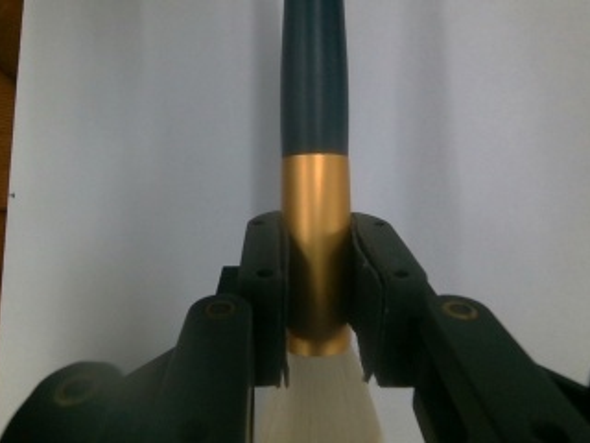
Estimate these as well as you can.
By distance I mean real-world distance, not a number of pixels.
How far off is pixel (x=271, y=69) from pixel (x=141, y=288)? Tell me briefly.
About 111 mm.
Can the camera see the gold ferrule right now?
yes
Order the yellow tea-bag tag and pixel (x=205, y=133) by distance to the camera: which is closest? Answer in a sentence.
The camera can't see the yellow tea-bag tag from here.
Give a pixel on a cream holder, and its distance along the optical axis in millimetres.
I don't see the cream holder anywhere in the frame.
